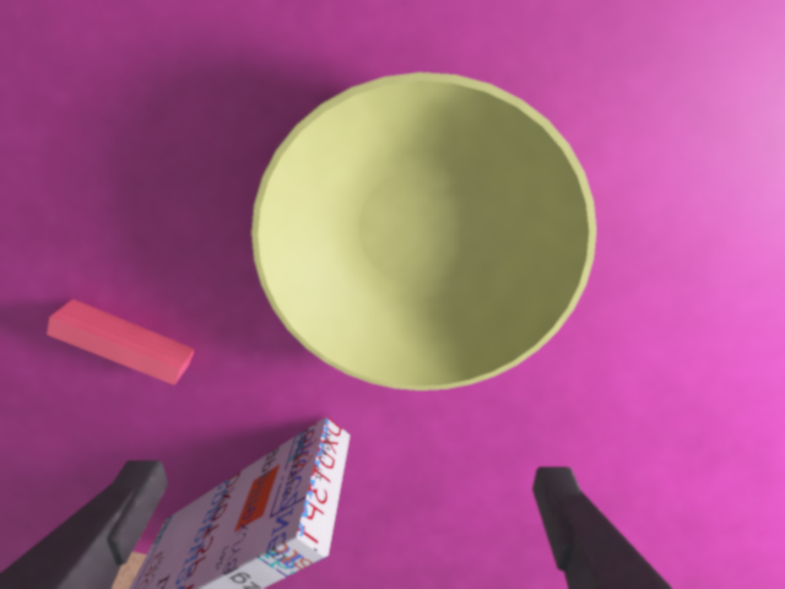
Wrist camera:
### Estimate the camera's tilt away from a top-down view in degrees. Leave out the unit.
29

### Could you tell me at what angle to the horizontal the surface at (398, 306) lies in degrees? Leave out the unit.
32

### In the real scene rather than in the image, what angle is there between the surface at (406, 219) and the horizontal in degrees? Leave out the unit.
0

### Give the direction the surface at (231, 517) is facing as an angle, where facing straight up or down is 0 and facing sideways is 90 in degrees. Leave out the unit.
90

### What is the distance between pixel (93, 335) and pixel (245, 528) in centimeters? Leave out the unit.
15.1

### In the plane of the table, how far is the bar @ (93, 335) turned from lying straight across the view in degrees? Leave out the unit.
27

